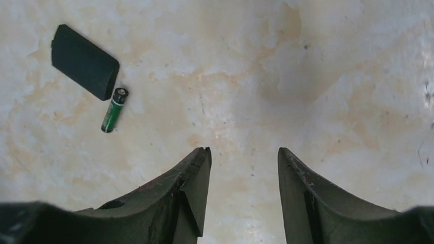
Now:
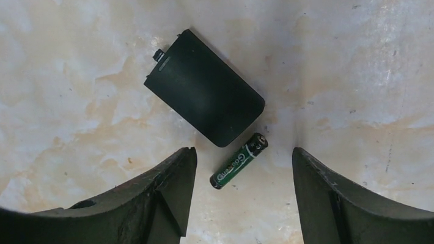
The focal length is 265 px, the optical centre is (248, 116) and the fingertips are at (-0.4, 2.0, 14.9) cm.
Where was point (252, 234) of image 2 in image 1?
[137, 171]
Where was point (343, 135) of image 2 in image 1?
[167, 84]
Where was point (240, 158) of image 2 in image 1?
[111, 107]
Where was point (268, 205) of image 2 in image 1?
[140, 146]
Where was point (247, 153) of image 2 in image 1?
[113, 103]
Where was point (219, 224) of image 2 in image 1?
[116, 163]
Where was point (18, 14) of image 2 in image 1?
out of view
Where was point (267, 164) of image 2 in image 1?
[129, 111]
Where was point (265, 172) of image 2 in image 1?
[130, 118]
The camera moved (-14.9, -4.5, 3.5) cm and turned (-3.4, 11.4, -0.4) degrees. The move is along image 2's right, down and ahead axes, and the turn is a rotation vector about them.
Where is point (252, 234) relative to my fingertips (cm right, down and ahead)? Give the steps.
Match in image 1: (137, 171)
Lens distortion: small
With the camera's turn undone = (137, 171) rotated by (3.4, -11.4, 0.4) degrees = (70, 159)
Shift in x = 70 - 252 = -182 px
Pixels from centre = 70 - 248 = -178 px
Depth = (focal length * move right - pixels from centre * move ahead) / shift = (265 * (-14.9) - (-178) * 3.5) / (-182) = (-3948.5 - (-623)) / (-182) = -3325.5 / (-182) = 18.3 cm
Right of the camera = (x - centre x) * depth / focal length = (252 - 248) * 18.3 / 265 = 0.3 cm
Down from the camera = (y - centre y) * depth / focal length = (234 - 116) * 18.3 / 265 = 8.1 cm
Offset = (right, down, depth) - fingertips = (0.3, 8.1, 18.3) - (-0.4, 2.0, 14.9) = (0.7, 6.1, 3.4) cm
Between the fingers? no
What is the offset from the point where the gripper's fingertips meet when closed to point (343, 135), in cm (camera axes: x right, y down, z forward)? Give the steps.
Match in image 1: (167, 84)
Lens distortion: small
With the camera's turn undone = (167, 84) rotated by (3.4, -11.4, 0.4) degrees = (104, 64)
Shift in x = 104 - 343 = -239 px
Pixels from centre = 104 - 248 = -144 px
Depth = (focal length * move right - pixels from centre * move ahead) / shift = (265 * (-14.9) - (-144) * 3.5) / (-239) = (-3948.5 - (-504)) / (-239) = -3444.5 / (-239) = 14.4 cm
Right of the camera = (x - centre x) * depth / focal length = (343 - 248) * 14.4 / 265 = 5.2 cm
Down from the camera = (y - centre y) * depth / focal length = (135 - 116) * 14.4 / 265 = 1.0 cm
Offset = (right, down, depth) - fingertips = (5.2, 1.0, 14.4) - (-0.4, 2.0, 14.9) = (5.6, -1.0, -0.5) cm
Between the fingers? no
